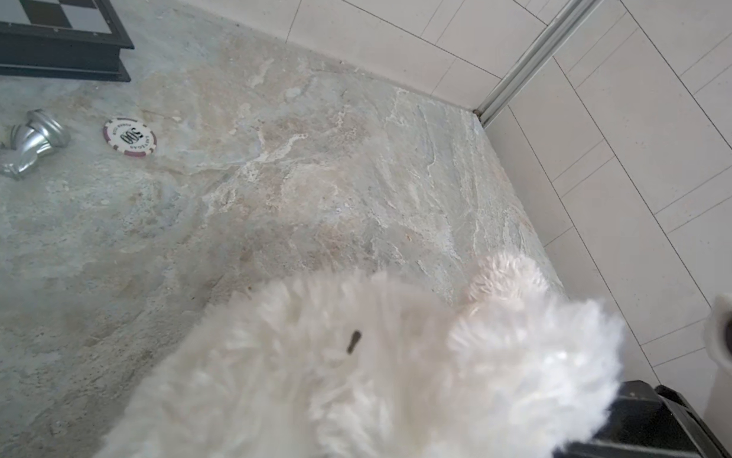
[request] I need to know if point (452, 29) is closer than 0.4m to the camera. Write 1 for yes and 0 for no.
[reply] 0
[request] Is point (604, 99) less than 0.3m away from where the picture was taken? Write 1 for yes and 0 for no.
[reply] 0
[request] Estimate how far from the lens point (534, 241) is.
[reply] About 0.712m
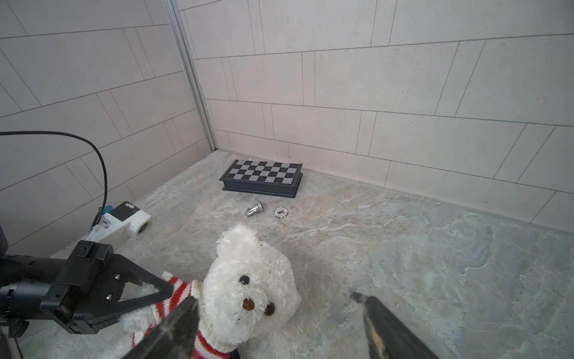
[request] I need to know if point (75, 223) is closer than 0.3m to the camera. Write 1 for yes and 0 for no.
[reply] 0
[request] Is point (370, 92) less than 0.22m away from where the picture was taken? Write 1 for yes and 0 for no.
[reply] 0
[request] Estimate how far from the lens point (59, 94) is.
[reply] About 0.530m
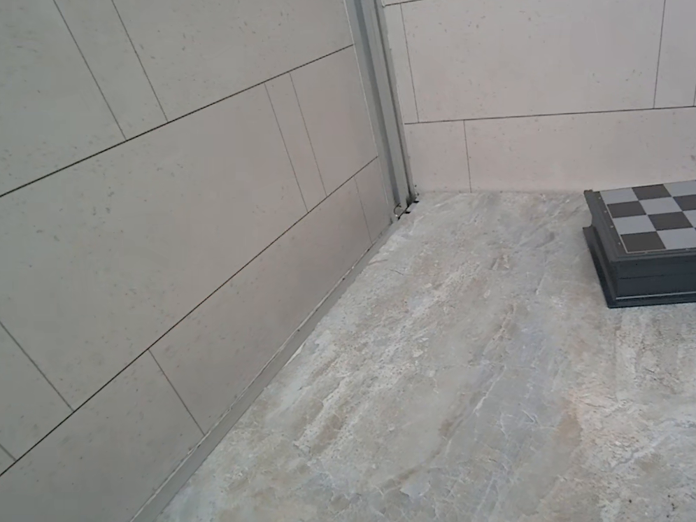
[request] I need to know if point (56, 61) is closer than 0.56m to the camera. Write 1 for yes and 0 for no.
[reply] 1
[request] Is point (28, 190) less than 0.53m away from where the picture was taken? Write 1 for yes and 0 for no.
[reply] 1
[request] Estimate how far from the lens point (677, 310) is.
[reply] About 0.308m
